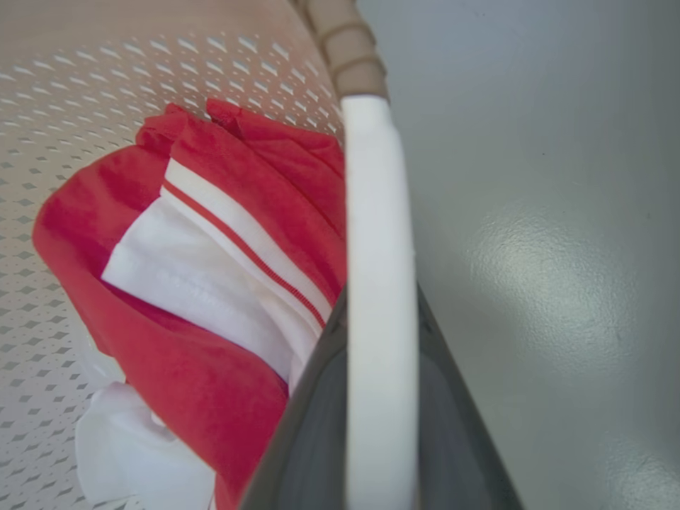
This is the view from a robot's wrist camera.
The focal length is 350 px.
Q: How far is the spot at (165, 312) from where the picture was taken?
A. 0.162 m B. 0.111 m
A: A
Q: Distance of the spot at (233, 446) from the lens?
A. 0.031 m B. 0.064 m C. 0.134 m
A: C
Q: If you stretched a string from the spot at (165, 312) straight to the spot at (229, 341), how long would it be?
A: 0.032 m
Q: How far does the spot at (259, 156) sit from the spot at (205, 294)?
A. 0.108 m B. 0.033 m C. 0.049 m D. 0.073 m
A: D
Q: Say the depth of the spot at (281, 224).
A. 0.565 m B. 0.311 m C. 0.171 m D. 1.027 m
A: C
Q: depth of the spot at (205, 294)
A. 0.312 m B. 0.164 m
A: B
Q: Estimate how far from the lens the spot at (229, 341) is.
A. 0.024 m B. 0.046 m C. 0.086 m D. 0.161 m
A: D
